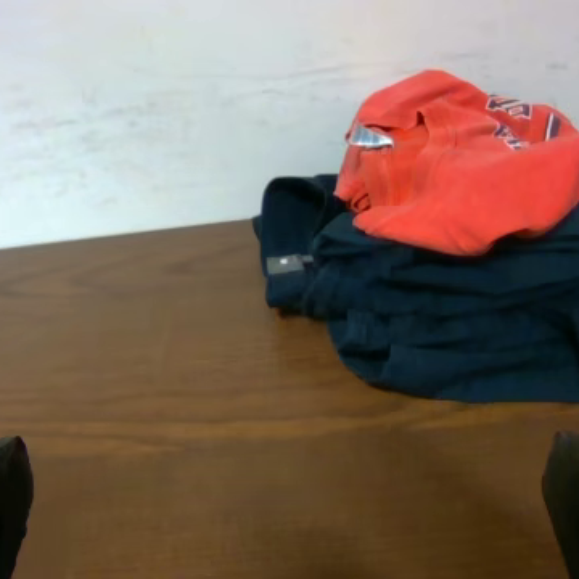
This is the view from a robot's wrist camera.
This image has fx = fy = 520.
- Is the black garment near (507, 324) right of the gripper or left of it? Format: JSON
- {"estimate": "right"}
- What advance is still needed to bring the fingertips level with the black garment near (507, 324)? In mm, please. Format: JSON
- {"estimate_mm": 238}
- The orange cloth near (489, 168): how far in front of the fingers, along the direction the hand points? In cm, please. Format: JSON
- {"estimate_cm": 26}
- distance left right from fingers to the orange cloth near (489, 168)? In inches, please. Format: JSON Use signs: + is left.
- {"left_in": -5}
